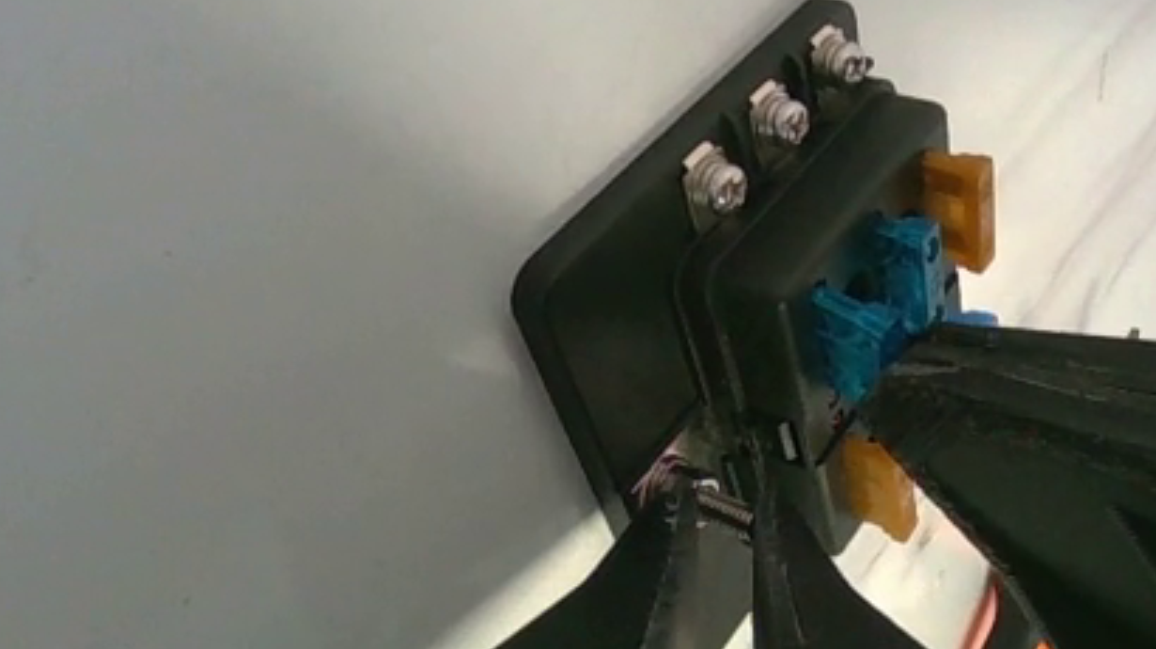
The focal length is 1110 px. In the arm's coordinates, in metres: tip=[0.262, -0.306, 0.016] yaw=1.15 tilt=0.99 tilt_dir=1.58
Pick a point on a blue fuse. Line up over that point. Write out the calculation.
Blue fuse: at (864, 334)
Where the gripper would land: (675, 498)
Gap right in the image ≈ 0.017 m
Gap up in the image ≈ 0.024 m
Image right, in the arm's axes = (cos(yaw), sin(yaw)) = (cos(1.15), sin(1.15)) = (0.408, 0.913)
Image up, in the arm's axes = (-sin(yaw), cos(yaw)) = (-0.913, 0.408)
Move = gap right * image right + gap up * image up = 0.017 * (0.408, 0.913) + 0.024 * (-0.913, 0.408) = (-0.015, 0.025) m
Goal = tip + move = (0.262, -0.306) + (-0.015, 0.025) = (0.247, -0.281) m
Length of the move = sqrt((-0.015)^2 + 0.025^2) = 0.029 m
Lined up before the move (within 0.02 m)? 0.029 >= 0.02, so no
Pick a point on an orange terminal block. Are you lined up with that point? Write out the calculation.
Orange terminal block: at (957, 179)
Where the gripper would land: (675, 498)
Gap right in the image ≈ 0.040 m
Gap up in the image ≈ 0.038 m
Image right, in the arm's axes = (cos(yaw), sin(yaw)) = (cos(1.15), sin(1.15)) = (0.408, 0.913)
Image up, in the arm's axes = (-sin(yaw), cos(yaw)) = (-0.913, 0.408)
Move = gap right * image right + gap up * image up = 0.040 * (0.408, 0.913) + 0.038 * (-0.913, 0.408) = (-0.018, 0.052) m
Goal = tip + move = (0.262, -0.306) + (-0.018, 0.052) = (0.244, -0.254) m
Length of the move = sqrt((-0.018)^2 + 0.052^2) = 0.055 m
Lined up (within 0.02 m)? 0.055 >= 0.02, so no
